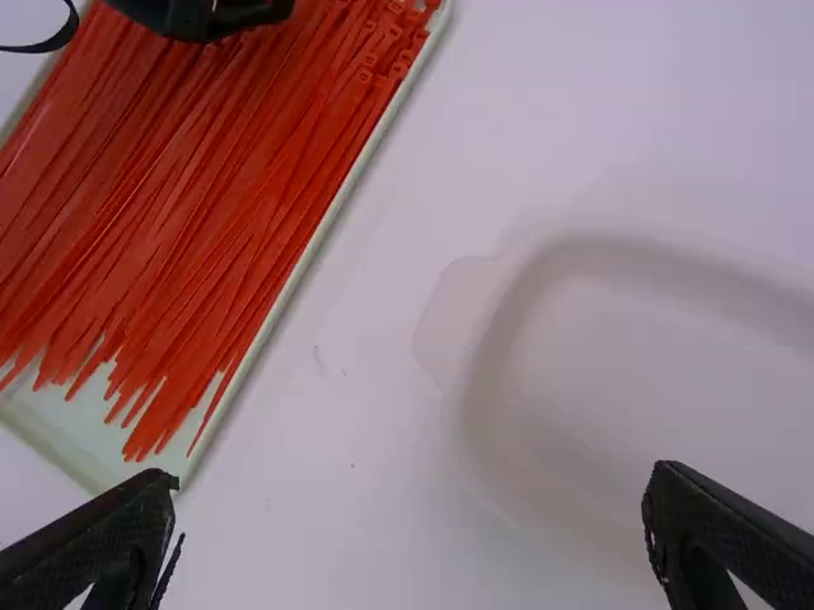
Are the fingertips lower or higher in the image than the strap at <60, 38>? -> Lower.
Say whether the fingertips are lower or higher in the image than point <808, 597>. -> Higher.
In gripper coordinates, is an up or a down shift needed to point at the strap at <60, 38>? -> Up.
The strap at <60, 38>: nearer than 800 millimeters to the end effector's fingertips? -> Yes.
